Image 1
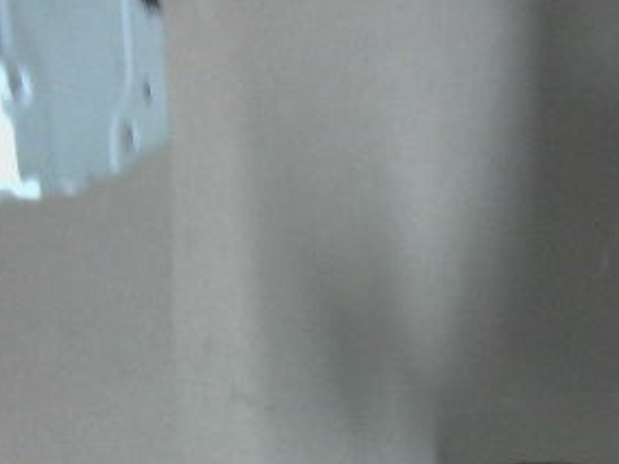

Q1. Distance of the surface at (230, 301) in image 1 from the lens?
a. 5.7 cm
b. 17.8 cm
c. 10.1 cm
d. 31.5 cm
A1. b

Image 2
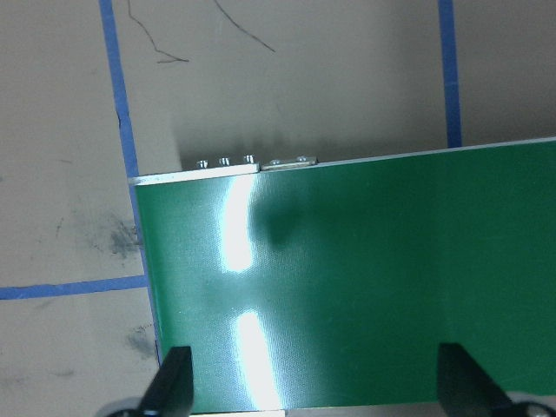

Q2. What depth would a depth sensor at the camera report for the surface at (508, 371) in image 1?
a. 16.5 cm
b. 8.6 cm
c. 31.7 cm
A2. a

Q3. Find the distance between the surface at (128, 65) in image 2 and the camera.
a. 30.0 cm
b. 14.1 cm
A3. a

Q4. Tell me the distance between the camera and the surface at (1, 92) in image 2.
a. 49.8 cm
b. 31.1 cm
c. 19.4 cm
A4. b

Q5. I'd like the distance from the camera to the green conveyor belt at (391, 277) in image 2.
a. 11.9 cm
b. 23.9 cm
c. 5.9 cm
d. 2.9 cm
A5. b

